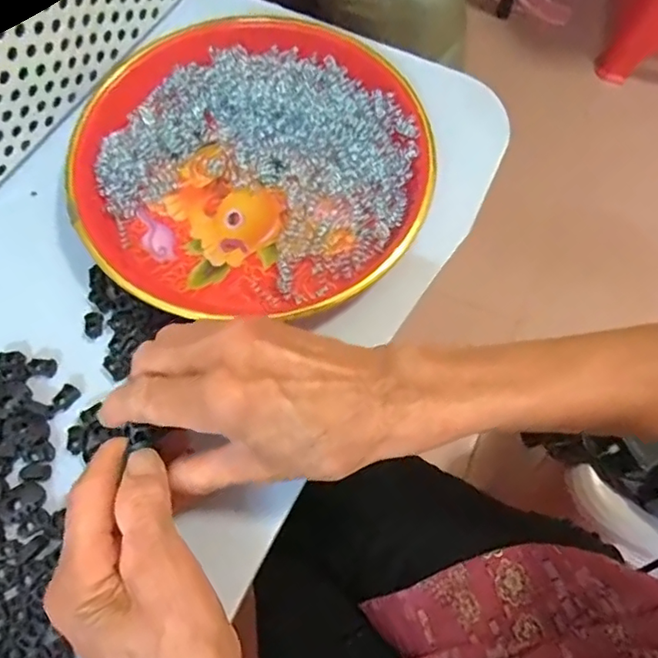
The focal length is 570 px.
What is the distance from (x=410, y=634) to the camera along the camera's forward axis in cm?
39.1

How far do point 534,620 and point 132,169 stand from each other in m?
0.390

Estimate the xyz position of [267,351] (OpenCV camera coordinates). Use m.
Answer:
(-0.026, 0.009, 0.239)

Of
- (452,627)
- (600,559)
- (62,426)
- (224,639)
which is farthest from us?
(600,559)

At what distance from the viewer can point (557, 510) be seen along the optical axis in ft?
2.362

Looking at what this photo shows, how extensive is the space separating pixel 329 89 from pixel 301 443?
0.828 feet

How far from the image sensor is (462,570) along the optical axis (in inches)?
15.53

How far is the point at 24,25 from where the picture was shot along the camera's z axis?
0.317 m

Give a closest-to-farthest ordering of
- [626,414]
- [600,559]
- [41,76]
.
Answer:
[626,414] < [41,76] < [600,559]

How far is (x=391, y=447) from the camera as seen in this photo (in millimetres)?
245

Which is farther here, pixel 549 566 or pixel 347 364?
pixel 549 566

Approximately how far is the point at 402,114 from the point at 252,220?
0.119 metres

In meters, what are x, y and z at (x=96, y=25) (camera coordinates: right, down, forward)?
(-0.151, -0.197, 0.369)

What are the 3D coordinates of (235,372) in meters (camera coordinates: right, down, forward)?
(-0.038, 0.018, 0.229)

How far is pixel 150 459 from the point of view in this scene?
0.259 meters

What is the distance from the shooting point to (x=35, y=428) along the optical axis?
31.1 cm

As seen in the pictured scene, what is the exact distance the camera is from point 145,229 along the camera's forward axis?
0.359 metres

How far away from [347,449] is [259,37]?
298 mm

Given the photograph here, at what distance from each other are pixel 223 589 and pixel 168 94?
0.307 metres

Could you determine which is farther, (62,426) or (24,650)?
(62,426)

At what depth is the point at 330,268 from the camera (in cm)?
34.6

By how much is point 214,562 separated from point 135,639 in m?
0.067
